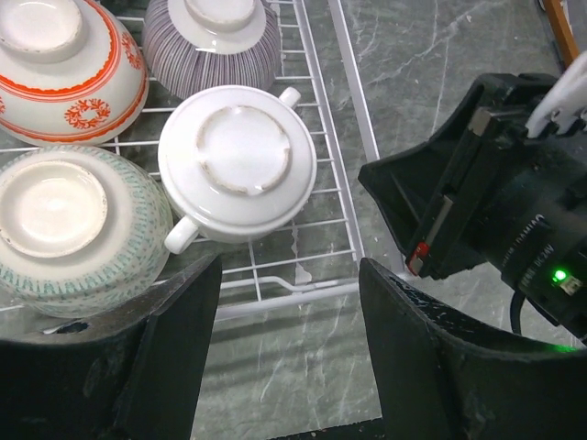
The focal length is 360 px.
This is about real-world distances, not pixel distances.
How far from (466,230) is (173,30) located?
8.89 inches

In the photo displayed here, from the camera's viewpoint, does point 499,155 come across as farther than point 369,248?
No

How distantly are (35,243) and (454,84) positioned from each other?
44.7cm

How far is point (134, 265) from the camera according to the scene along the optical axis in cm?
22.3

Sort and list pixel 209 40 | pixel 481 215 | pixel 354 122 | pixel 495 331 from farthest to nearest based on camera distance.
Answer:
pixel 354 122, pixel 209 40, pixel 481 215, pixel 495 331

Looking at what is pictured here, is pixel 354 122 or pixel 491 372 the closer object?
pixel 491 372

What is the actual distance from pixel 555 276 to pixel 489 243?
1.17 inches

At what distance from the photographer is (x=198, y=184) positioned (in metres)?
0.222

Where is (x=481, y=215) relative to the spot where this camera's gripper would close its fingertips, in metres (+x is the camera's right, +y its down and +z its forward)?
(0.085, -0.022, 0.013)

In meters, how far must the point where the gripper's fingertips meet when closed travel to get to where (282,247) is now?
0.178

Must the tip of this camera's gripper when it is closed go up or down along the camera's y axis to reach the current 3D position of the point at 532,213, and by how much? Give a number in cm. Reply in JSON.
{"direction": "up", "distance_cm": 2.3}

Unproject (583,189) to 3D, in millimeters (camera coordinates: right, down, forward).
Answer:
(114, -13, 138)

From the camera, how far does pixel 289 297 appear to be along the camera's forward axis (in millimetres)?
320

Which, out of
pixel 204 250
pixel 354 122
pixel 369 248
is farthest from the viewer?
pixel 354 122

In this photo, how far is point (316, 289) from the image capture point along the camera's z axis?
0.328 metres

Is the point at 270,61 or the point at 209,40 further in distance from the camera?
the point at 270,61

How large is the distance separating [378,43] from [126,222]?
34.6 cm

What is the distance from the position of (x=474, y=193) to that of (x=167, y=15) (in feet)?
0.744

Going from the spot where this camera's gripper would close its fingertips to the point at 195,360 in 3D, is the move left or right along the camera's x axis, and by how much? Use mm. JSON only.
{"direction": "left", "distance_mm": 33}

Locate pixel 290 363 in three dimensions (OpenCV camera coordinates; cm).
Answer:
(-0.2, 12.1, 30.8)

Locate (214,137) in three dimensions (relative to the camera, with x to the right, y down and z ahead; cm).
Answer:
(-5.0, -5.4, 22.8)

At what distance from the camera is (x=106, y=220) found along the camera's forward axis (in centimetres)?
20.2

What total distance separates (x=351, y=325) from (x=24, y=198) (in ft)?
0.871

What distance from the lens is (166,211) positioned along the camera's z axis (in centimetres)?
24.6

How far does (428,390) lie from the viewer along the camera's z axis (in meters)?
0.075

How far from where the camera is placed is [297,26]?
15.05 inches

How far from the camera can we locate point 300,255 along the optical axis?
0.330m
